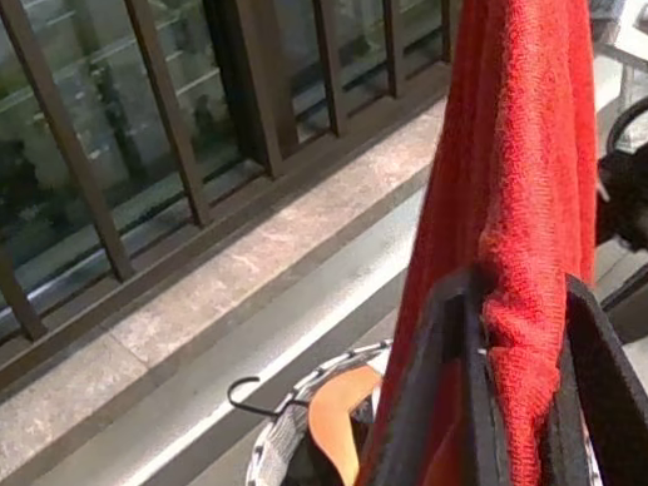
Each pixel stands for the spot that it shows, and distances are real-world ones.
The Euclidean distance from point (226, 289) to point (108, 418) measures 0.225 meters.
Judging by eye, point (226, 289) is 1.124 meters from the camera.
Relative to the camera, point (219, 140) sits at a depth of 1.197 meters.
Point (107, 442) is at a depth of 1.085 meters.
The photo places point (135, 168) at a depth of 1.107 meters.
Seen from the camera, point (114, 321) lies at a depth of 1.100 meters.
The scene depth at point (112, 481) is 1.120 meters.
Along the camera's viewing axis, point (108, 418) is 1.032 meters out.
